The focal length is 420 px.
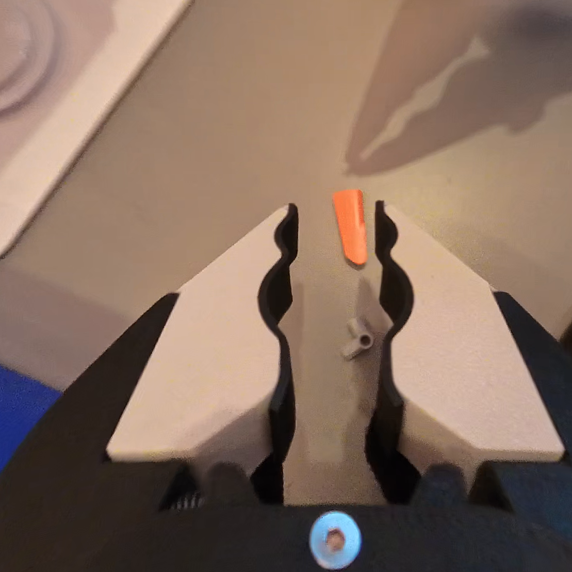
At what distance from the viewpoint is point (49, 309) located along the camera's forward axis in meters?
0.238

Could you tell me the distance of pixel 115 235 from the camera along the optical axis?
0.775 ft

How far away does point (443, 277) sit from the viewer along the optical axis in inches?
3.71

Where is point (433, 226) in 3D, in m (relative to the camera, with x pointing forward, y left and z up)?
(0.203, -0.077, 0.031)

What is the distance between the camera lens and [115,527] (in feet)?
0.197

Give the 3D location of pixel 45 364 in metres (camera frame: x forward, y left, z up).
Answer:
(0.235, 0.120, -0.038)

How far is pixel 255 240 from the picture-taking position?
0.114 meters

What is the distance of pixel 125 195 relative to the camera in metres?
0.238

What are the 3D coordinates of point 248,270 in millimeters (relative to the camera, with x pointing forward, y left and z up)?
(103, 8, 4)

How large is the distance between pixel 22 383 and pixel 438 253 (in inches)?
7.93

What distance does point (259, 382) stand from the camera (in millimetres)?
76

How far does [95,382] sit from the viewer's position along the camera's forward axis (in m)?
0.080

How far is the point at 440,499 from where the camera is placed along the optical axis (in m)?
0.057
